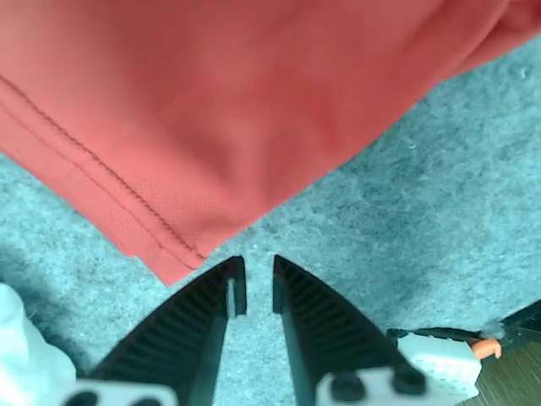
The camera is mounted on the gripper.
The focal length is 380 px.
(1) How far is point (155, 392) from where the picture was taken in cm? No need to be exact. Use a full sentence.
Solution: The scene depth at point (155, 392) is 7 cm.
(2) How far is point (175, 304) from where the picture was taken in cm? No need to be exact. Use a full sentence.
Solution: The scene depth at point (175, 304) is 10 cm.
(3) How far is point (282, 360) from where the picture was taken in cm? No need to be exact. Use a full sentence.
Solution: The scene depth at point (282, 360) is 23 cm.
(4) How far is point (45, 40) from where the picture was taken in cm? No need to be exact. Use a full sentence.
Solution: The scene depth at point (45, 40) is 11 cm.
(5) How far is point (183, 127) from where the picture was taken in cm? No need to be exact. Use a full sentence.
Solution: The scene depth at point (183, 127) is 13 cm.
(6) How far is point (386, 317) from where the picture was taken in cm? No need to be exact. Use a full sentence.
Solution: The scene depth at point (386, 317) is 22 cm.
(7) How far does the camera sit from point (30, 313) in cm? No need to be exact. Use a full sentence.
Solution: The camera sees point (30, 313) at a depth of 18 cm.
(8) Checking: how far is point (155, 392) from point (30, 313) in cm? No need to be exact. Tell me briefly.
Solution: Straight-line distance, point (155, 392) to point (30, 313): 14 cm.
